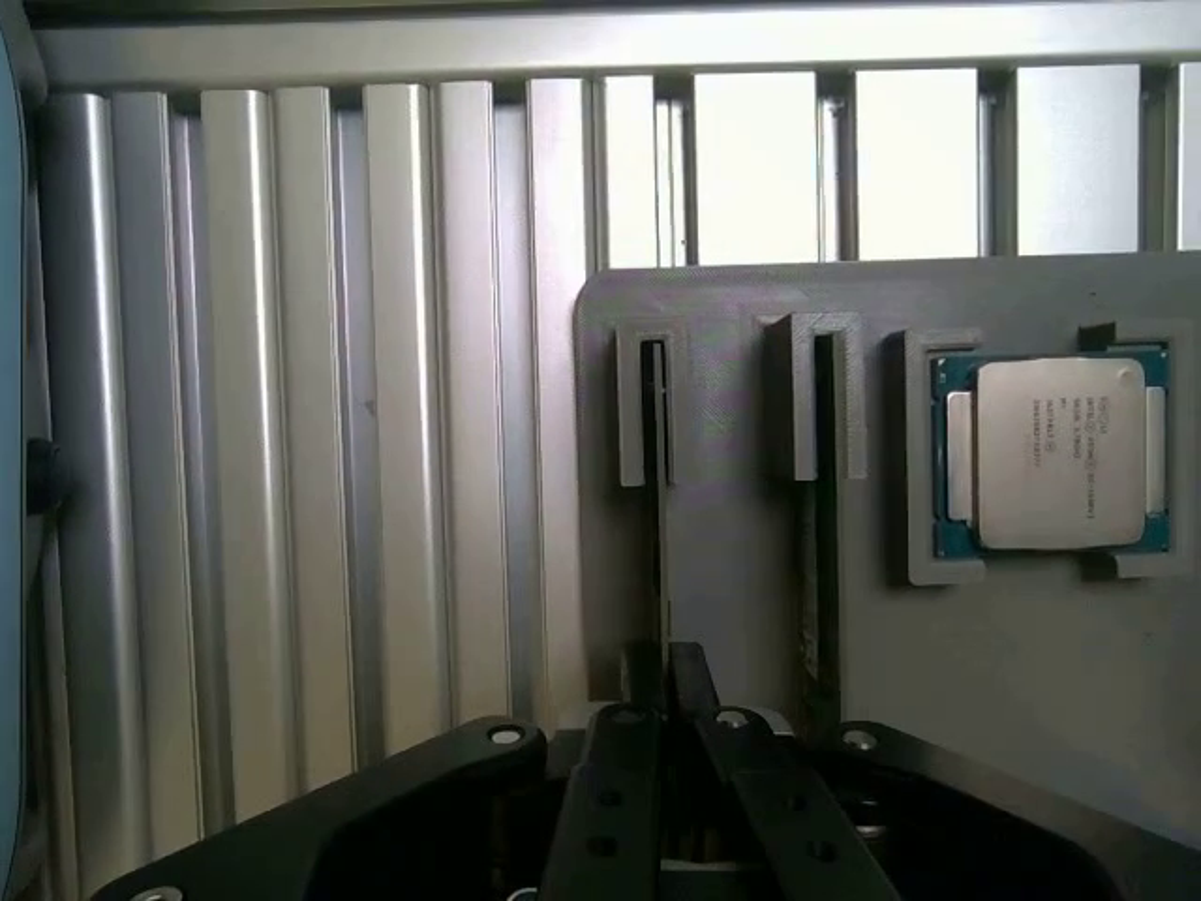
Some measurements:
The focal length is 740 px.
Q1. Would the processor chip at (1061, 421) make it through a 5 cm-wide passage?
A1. yes

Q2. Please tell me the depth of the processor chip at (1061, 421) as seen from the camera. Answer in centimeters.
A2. about 16.0 cm

